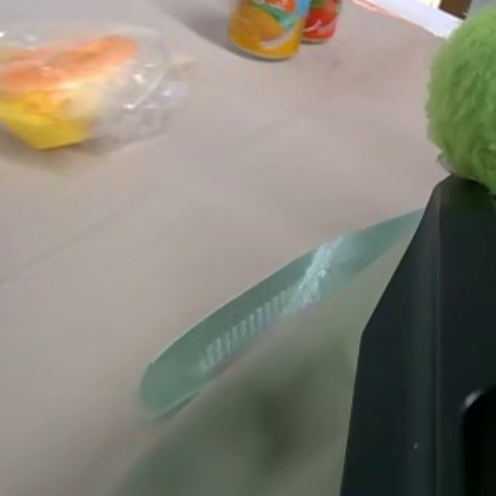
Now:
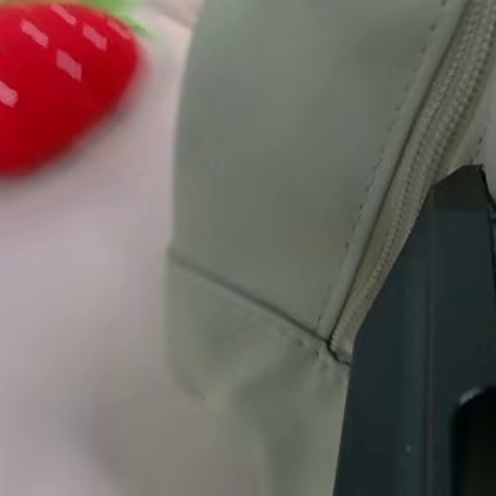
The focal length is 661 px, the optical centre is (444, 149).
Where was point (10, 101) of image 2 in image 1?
out of view
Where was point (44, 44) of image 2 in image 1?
out of view
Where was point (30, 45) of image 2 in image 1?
out of view
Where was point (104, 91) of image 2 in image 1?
out of view
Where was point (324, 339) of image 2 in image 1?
out of view
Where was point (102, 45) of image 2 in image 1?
out of view
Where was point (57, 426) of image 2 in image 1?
out of view
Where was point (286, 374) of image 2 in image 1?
out of view
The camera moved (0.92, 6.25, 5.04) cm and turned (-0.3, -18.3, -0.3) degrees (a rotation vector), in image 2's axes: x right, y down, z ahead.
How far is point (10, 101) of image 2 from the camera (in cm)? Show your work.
Match in image 1: out of view, so can't triangulate
Depth by eye ≈ 25.2 cm
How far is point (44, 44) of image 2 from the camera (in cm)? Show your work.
Match in image 1: out of view, so can't triangulate
Depth by eye ≈ 26.7 cm
